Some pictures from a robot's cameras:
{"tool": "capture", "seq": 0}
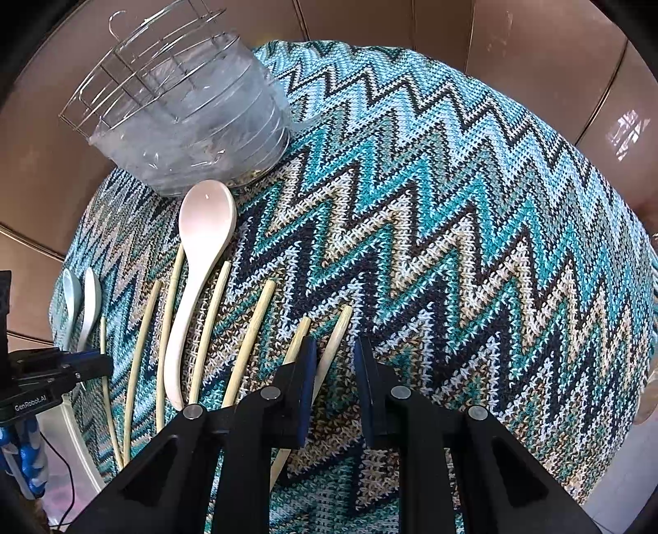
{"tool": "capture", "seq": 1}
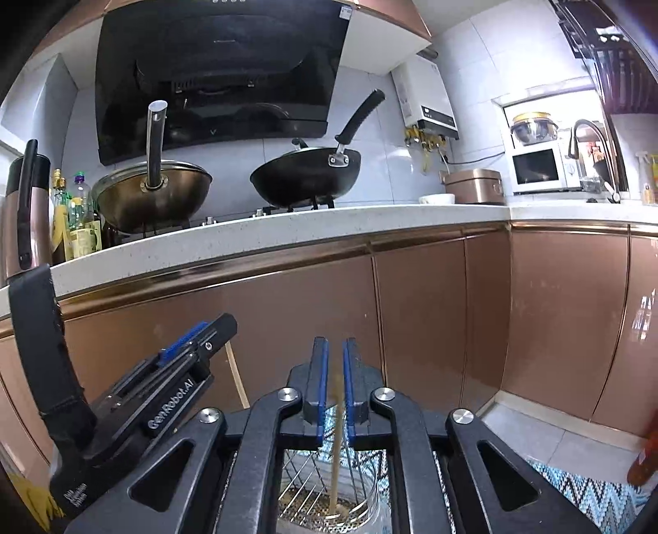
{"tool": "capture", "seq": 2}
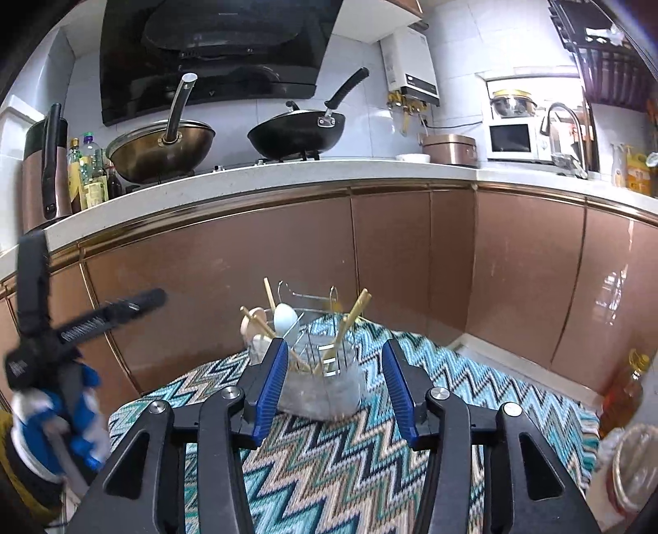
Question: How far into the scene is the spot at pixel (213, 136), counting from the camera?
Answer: Approximately 57.5 cm.

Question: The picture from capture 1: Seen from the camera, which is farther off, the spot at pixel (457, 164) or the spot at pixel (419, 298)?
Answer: The spot at pixel (457, 164) sits farther back.

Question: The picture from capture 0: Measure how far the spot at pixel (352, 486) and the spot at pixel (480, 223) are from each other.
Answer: Estimated: 16.0 cm.

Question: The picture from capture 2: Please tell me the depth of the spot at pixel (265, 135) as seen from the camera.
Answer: Roughly 64.5 cm from the viewpoint.

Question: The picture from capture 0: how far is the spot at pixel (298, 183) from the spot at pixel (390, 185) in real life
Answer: They're about 5.8 cm apart.

